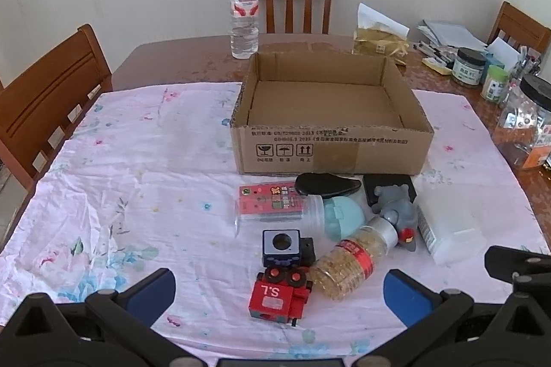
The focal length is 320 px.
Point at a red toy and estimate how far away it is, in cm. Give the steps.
Position in the image: (279, 296)
Edges: (253, 286), (307, 298)
Apparent span = √((307 − 253)² + (298 − 286)²) = 55 px
True span ≈ 5.1 cm
Distance = focal length × true span / apparent span = 320 × 5.1 / 55 = 29.7 cm
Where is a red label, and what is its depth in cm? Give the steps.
Position in the image: (360, 255)
Edges: (343, 239), (372, 272)
Apparent span = √((372 − 343)² + (272 − 239)²) = 44 px
True span ≈ 4.2 cm
Distance = focal length × true span / apparent span = 320 × 4.2 / 44 = 30.5 cm
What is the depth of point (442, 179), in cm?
41.1
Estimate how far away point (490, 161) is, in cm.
44.0
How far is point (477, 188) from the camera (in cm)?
40.0
